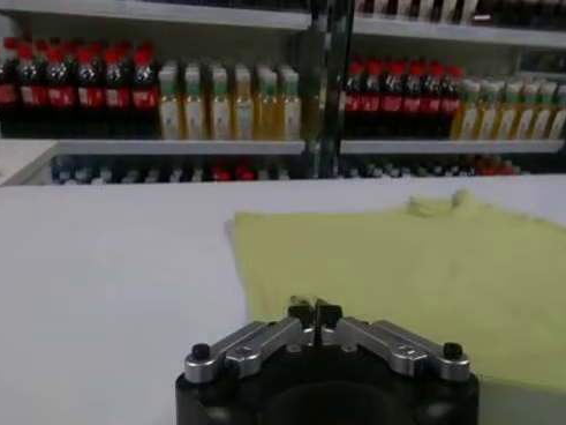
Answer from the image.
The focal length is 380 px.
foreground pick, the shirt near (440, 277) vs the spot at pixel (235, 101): The shirt near (440, 277)
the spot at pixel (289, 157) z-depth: 136.7 centimeters
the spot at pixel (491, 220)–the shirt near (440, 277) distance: 21.6 centimeters
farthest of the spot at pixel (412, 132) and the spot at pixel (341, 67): The spot at pixel (412, 132)
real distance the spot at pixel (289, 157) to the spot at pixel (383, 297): 99.8 centimeters
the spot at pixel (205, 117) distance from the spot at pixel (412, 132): 68.3 centimeters
